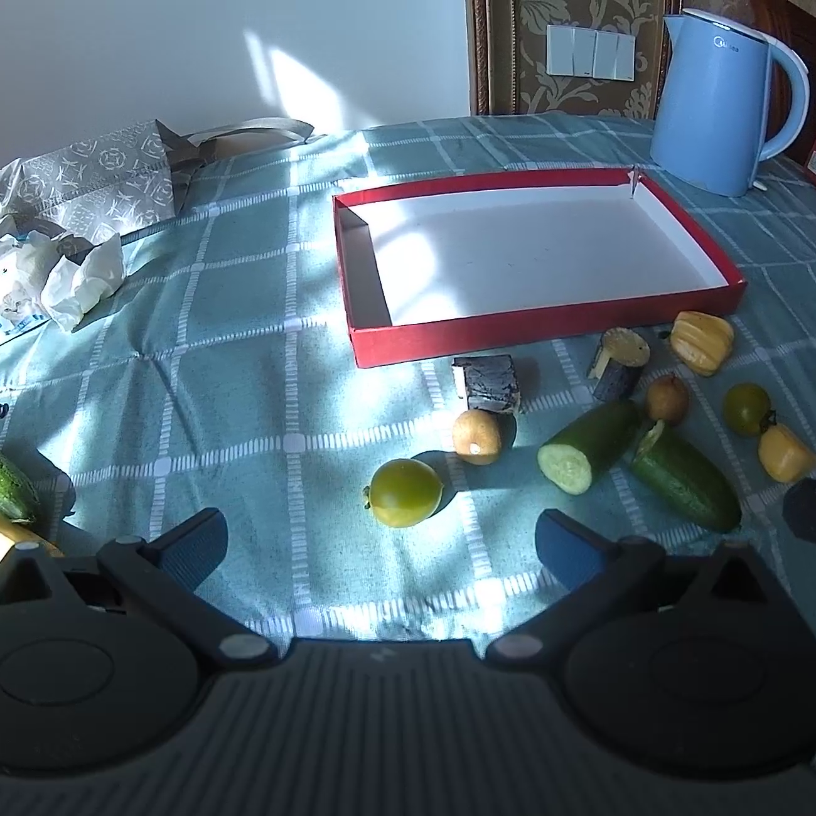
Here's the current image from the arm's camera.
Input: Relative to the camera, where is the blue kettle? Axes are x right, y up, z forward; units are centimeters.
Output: (39.3, 31.3, 39.2)
